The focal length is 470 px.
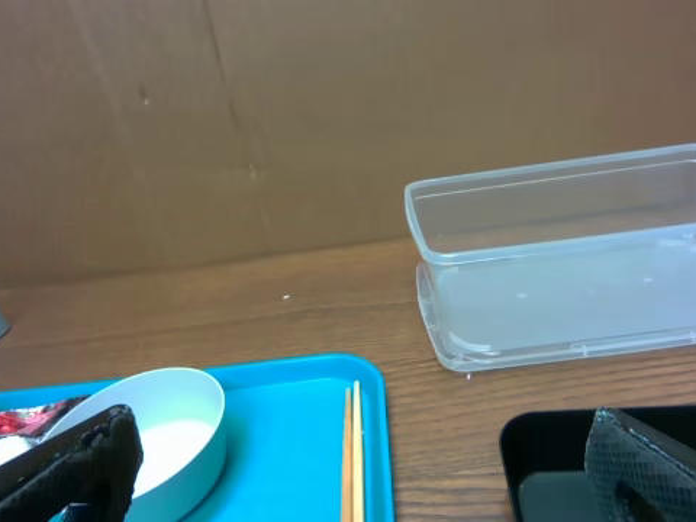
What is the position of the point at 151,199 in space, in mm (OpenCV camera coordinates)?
(-257, -81, 622)

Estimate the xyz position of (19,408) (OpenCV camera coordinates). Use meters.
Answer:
(-0.283, 0.127, 0.412)

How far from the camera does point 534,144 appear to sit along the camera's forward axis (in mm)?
570

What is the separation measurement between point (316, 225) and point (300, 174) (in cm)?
7.3

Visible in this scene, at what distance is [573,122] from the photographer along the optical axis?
21.89 inches

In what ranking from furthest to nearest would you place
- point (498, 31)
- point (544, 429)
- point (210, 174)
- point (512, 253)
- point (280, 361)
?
point (210, 174)
point (498, 31)
point (280, 361)
point (512, 253)
point (544, 429)

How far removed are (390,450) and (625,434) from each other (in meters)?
0.259

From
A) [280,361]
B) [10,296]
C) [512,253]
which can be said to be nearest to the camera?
[512,253]

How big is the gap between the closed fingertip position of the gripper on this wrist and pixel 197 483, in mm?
243

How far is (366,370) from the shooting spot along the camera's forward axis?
1.259 feet

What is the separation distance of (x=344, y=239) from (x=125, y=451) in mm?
554

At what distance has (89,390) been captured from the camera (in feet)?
1.352

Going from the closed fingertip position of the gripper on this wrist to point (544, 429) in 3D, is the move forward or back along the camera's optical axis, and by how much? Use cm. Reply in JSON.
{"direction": "forward", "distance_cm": 17.5}

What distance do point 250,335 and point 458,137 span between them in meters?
0.338

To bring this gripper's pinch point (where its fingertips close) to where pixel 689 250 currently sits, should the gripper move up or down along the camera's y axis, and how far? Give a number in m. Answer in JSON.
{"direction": "up", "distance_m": 0.042}

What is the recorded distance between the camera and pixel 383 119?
1.848 feet

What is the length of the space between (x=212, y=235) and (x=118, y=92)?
205 millimetres

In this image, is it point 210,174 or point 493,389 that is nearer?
point 493,389

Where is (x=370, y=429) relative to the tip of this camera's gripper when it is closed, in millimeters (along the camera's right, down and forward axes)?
(14, 86, 239)

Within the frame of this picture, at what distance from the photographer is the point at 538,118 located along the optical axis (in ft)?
1.820

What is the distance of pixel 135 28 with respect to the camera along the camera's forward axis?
52.4 cm

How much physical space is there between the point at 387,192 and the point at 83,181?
39.4 centimetres

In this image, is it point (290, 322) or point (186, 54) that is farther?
point (186, 54)

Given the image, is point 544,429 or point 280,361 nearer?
point 544,429

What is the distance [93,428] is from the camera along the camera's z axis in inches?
3.22

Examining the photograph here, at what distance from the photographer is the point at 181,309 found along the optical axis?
21.66 inches

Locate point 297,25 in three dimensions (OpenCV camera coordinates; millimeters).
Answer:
(-55, -260, 517)
